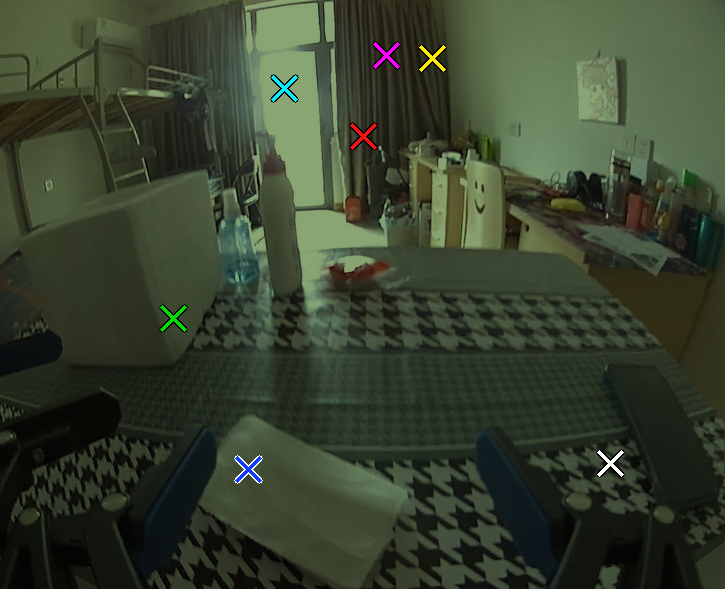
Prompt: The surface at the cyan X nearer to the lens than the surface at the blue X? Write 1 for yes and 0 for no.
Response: 0

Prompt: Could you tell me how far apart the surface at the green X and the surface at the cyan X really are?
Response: Approximately 3.84 m.

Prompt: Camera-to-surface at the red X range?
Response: Approximately 3.38 m.

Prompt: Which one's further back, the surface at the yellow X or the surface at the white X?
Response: The surface at the yellow X.

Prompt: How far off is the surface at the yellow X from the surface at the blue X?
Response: Approximately 3.95 m.

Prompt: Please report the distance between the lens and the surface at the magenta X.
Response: Approximately 3.01 m.

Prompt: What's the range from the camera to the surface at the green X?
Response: Approximately 0.29 m.

